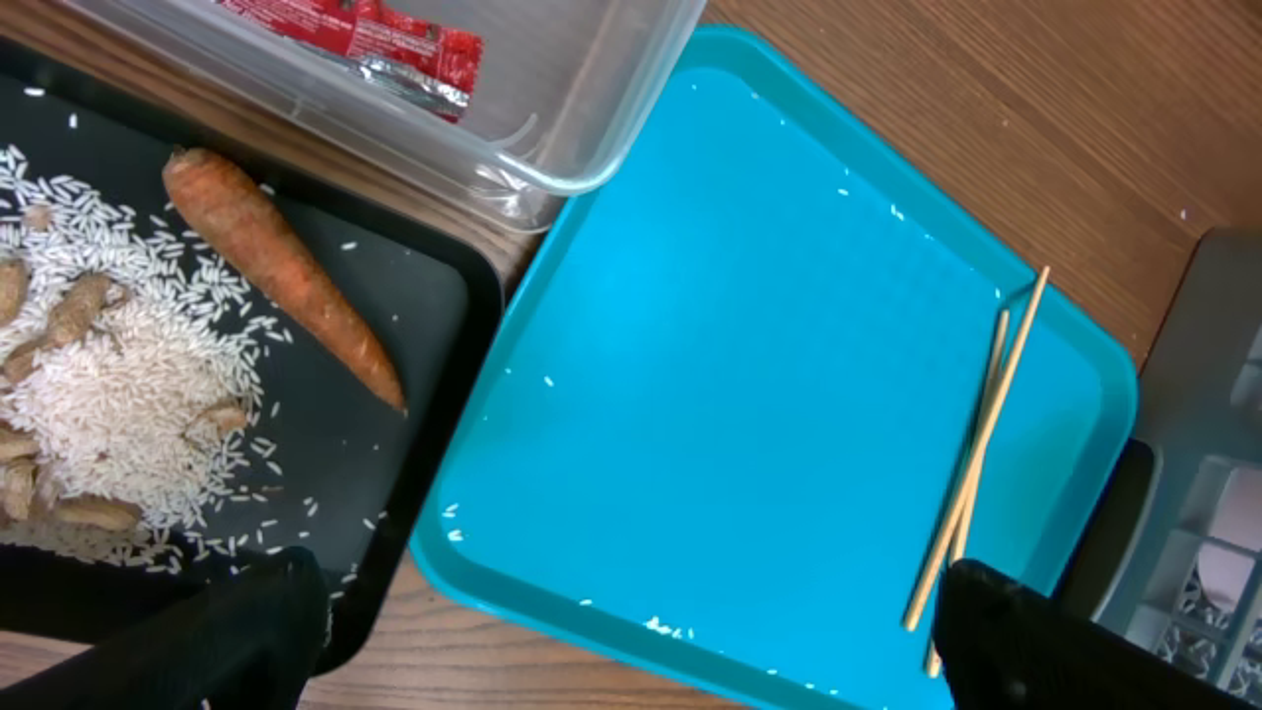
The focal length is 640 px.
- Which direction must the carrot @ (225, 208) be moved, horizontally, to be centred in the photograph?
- right
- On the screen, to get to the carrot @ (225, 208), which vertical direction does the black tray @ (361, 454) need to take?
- up
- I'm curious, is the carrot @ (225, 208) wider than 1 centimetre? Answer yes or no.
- yes
